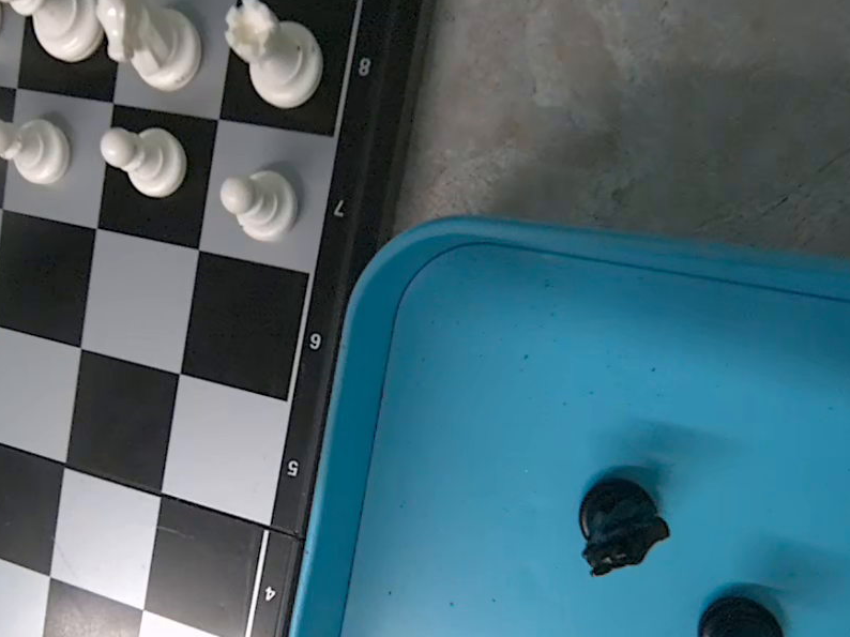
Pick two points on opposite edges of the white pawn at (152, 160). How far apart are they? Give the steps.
Physical size ≈ 2.1 cm
Edge pixels: (117, 128), (179, 184)
Size in pixels = sqrt((179 - 117)^2 + (184 - 128)^2) = 84 px
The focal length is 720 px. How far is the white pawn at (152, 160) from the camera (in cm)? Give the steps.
Depth = focal length * physical size / size in pixels = 720 * 2.1 / 84 = 18.0 cm
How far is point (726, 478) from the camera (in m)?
0.173
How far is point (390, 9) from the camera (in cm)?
17.2
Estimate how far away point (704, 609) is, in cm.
17.7
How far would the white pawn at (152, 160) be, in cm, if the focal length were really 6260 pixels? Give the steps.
Depth = focal length * physical size / size in pixels = 6260 * 2.1 / 84 = 156.5 cm
